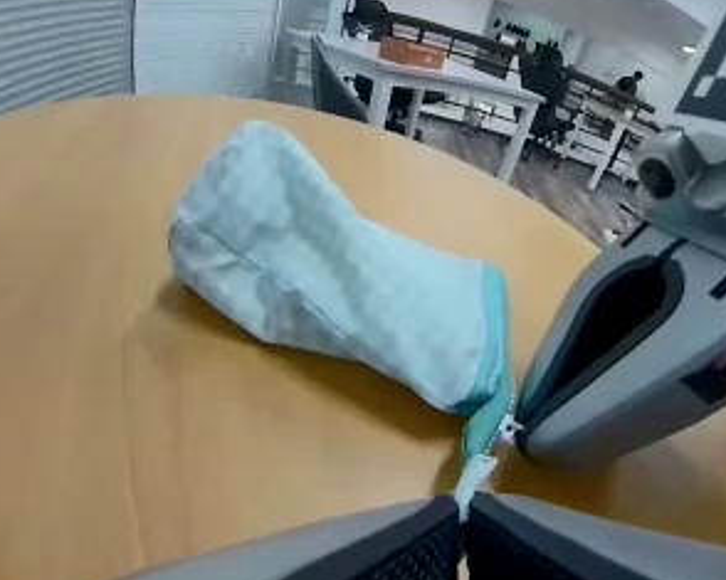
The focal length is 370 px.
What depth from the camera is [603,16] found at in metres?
4.04

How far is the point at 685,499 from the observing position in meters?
0.12

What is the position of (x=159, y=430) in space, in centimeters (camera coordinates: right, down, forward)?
(-8.3, 5.4, 14.1)

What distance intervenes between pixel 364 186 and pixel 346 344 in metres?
0.22

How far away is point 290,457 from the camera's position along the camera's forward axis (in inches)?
5.48

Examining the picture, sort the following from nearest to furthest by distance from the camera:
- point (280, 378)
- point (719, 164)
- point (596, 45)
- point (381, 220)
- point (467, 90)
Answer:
point (719, 164), point (280, 378), point (381, 220), point (467, 90), point (596, 45)

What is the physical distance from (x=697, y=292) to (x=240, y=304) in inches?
7.42

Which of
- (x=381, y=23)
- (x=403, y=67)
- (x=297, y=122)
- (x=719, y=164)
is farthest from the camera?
(x=381, y=23)

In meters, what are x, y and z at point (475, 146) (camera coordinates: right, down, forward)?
(1.024, -1.398, 3.356)

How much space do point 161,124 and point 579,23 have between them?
20.766ft

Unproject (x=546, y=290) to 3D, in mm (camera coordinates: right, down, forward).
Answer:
(138, -1, 259)

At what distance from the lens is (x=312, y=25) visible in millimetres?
2367

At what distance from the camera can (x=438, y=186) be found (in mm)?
389

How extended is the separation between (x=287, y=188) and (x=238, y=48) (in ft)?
5.56

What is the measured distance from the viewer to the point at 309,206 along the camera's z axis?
0.589 feet

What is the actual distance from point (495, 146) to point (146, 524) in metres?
3.99

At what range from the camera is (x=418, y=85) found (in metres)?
1.31

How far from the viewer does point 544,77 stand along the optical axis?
2.80 m

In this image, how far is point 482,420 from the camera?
0.454 ft

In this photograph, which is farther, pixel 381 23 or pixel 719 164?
pixel 381 23

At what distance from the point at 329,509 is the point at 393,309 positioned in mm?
85

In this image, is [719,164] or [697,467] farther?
[697,467]

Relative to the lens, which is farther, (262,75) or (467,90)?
(262,75)
